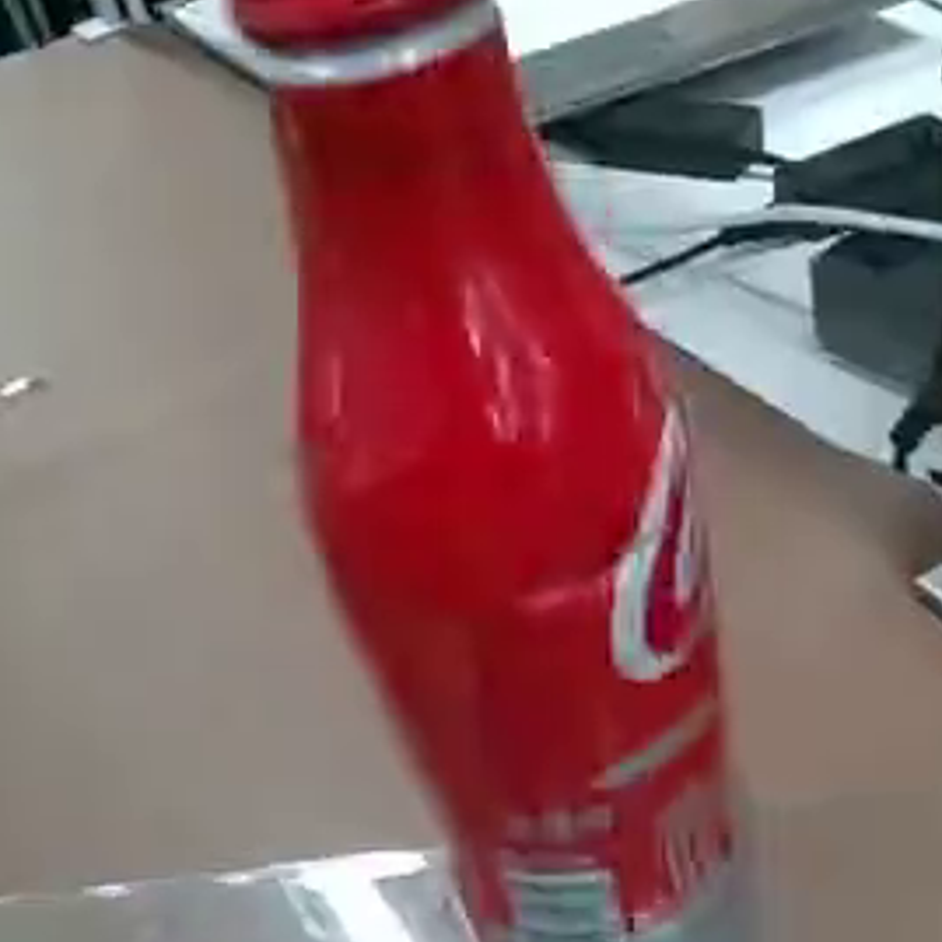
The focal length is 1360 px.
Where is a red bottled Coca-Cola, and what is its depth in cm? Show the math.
Pixel: (509, 530)
Edges: (303, 464), (672, 397)
Size in pixels = √((672 - 303)² + (464 - 397)²) = 375 px
Actual size ≈ 4.6 cm
Distance from the camera = focal length · actual size / size in pixels = 1360 · 4.6 / 375 = 16.7 cm
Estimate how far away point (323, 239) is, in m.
0.15
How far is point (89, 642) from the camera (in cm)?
59.2
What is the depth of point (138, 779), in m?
0.52
